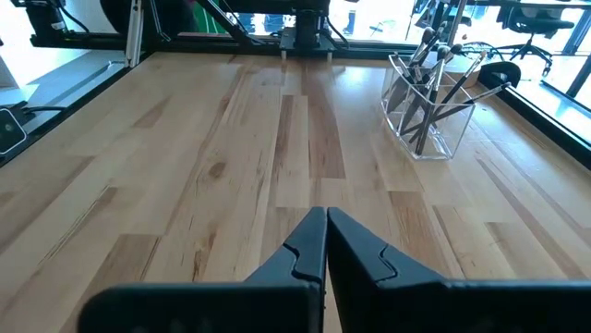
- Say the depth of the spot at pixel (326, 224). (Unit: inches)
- 3.5 inches.
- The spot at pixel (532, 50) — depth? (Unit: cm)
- Somewhere near 345.2 centimeters.
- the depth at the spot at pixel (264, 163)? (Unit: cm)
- Roughly 37.2 centimeters.
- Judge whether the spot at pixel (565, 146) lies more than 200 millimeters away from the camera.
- yes
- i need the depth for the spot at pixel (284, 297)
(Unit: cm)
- I'd say 3.4 centimeters.
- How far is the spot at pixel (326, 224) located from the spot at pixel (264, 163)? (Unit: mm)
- Somewhere around 288 millimeters.
